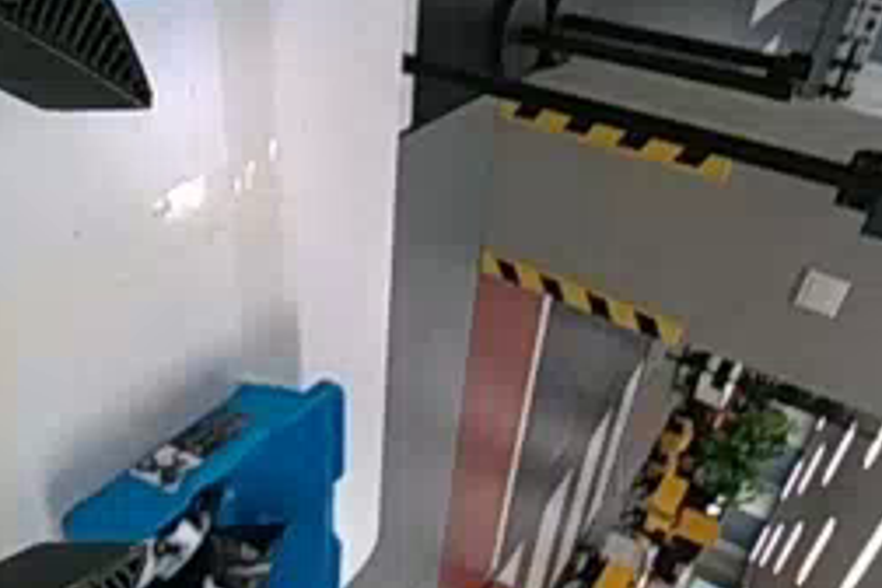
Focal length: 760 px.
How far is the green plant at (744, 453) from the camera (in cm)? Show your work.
Real size ≈ 69.1 cm
Edge pixels: (716, 433), (762, 466)
Size in the image = √((762 - 716)² + (466 - 433)²) = 57 px
Distance from the camera = focal length × real size / size in the image = 760 × 69.1 / 57 = 921.3 cm
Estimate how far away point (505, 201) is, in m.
2.785
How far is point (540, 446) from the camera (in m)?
4.899
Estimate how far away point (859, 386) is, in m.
2.376
